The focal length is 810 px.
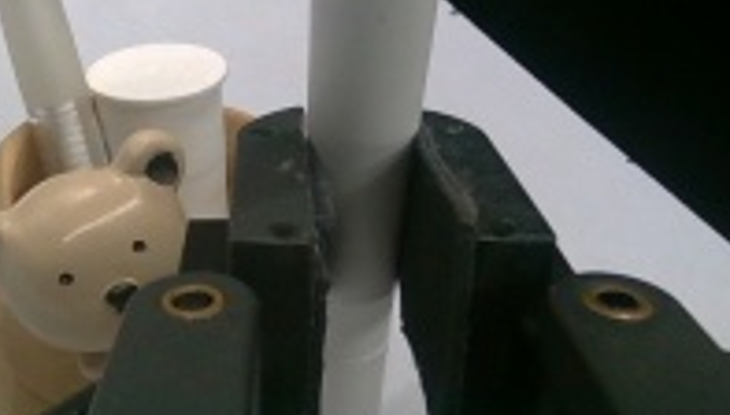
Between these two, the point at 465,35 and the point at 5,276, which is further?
the point at 465,35

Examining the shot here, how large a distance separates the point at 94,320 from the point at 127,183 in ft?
0.065

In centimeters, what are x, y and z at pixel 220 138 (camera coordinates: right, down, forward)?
(-2.9, -1.4, 15.9)

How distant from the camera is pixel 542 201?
0.363 metres

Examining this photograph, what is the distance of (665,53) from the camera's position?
0.781 metres

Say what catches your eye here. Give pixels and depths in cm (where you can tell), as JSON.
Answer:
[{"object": "white pen", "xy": [379, 1]}, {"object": "short white tube", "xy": [157, 101], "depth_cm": 14.1}]

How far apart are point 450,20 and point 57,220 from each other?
0.369m

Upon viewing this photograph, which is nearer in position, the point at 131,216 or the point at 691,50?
the point at 131,216

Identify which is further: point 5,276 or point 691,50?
point 691,50

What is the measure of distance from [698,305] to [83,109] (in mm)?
300

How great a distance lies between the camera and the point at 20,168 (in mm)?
138

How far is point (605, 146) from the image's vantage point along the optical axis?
0.429m

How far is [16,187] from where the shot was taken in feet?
0.440

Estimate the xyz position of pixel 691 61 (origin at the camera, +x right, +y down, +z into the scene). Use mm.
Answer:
(297, -136, 770)

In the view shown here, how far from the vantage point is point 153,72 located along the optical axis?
0.149 metres

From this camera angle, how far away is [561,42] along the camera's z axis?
0.840 meters

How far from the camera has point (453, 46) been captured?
0.427m
